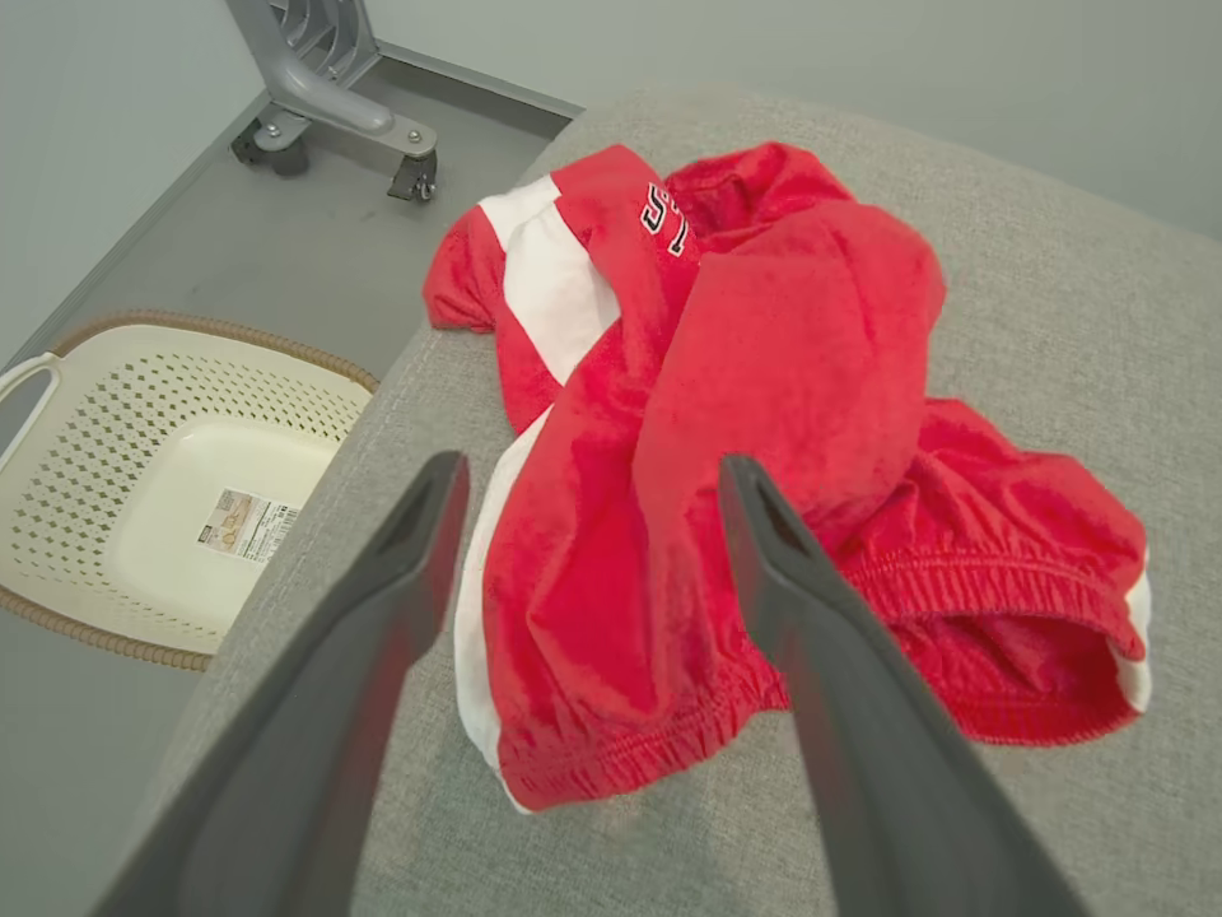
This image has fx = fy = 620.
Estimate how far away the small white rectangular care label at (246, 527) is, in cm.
58.1
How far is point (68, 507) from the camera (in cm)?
52.6
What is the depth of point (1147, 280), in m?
0.269
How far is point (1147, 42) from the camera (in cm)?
44.4
